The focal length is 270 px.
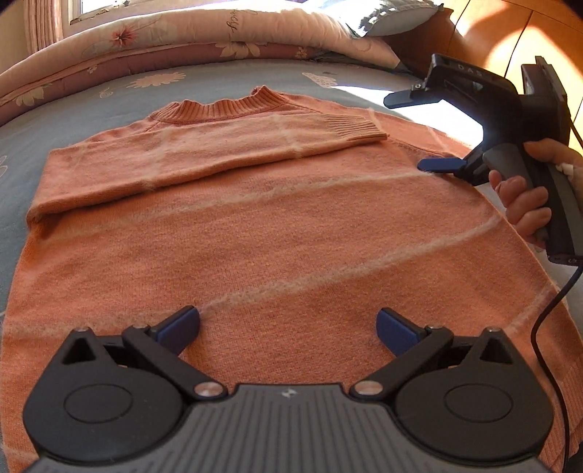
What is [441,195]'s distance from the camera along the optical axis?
0.245 metres

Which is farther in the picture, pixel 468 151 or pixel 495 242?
pixel 468 151

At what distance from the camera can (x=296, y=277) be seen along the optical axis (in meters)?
0.169

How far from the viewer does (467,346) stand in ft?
0.263

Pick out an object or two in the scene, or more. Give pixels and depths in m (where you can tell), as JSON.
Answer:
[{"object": "rolled floral quilt", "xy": [204, 40], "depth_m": 0.610}, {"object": "grey pillow", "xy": [396, 14]}, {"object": "orange knit sweater", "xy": [276, 233], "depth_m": 0.194}]

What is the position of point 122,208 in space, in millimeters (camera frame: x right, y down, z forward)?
(-141, -32, 199)

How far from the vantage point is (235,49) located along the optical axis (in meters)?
0.674

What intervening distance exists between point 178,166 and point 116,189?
0.212 ft

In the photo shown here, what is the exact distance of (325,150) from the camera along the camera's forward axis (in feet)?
0.910

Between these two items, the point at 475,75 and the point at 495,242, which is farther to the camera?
the point at 495,242

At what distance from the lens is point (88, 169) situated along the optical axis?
0.752ft

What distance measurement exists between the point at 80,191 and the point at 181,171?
102 millimetres

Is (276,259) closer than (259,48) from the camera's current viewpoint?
Yes

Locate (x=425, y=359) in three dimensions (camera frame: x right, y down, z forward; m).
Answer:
(0.043, 0.036, 0.072)

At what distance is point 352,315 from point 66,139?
478 millimetres

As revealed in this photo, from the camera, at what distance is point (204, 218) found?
0.651 feet

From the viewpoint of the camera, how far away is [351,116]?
335 mm

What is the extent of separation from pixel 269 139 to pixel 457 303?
0.239 metres
